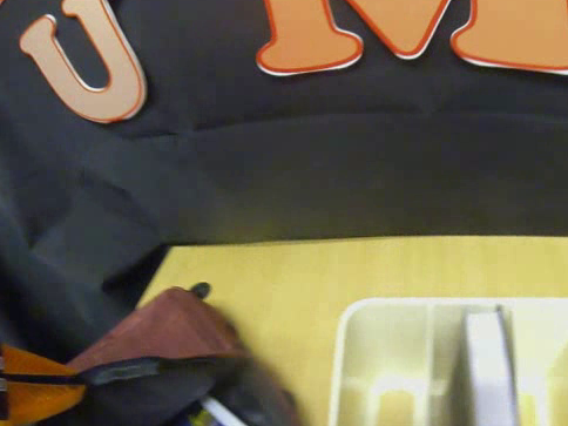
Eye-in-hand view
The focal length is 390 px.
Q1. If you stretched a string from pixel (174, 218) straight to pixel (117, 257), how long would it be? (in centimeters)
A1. around 19.7 centimeters

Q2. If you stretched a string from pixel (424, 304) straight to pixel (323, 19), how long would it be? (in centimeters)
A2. around 35.4 centimeters

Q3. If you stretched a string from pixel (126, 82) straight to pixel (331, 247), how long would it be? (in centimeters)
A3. around 50.1 centimeters

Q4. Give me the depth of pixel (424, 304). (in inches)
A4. around 13.0 inches

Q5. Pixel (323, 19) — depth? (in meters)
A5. around 0.354 meters

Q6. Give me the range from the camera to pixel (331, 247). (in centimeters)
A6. around 72.2 centimeters

